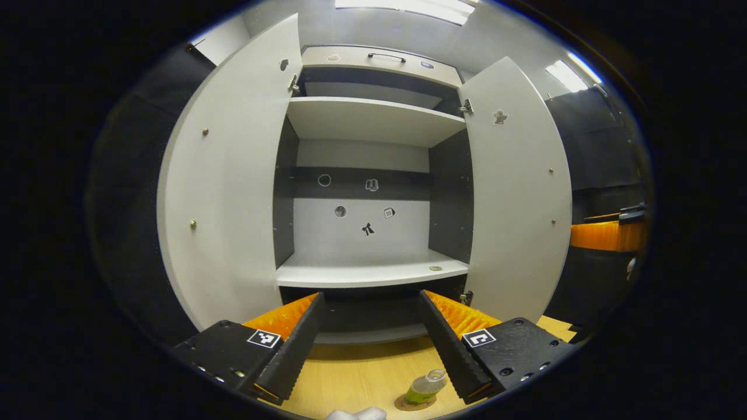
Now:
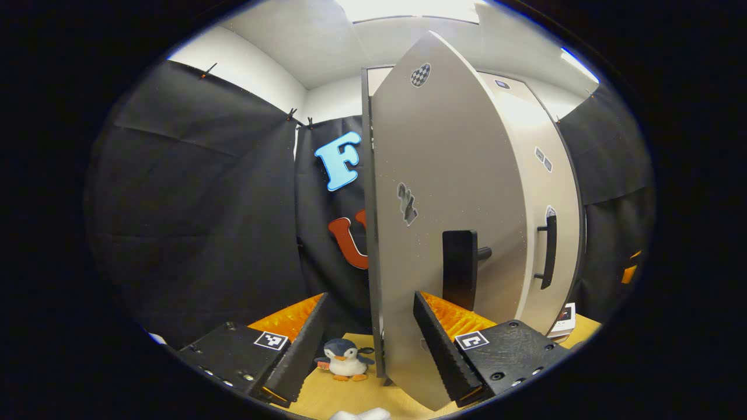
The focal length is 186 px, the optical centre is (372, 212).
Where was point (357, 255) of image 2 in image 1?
hidden
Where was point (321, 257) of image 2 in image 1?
hidden
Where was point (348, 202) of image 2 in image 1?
hidden
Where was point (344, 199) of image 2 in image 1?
hidden
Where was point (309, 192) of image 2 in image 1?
hidden
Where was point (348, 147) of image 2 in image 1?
hidden
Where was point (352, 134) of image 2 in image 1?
hidden
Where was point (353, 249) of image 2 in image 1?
hidden
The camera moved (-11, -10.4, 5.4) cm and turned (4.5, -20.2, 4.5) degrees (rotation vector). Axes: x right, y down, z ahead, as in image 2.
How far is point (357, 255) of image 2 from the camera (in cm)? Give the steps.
Match in image 1: hidden, so can't triangulate
Depth by eye ≈ 96.7 cm
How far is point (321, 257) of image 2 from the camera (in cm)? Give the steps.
Match in image 1: hidden, so can't triangulate
Depth by eye ≈ 100.8 cm
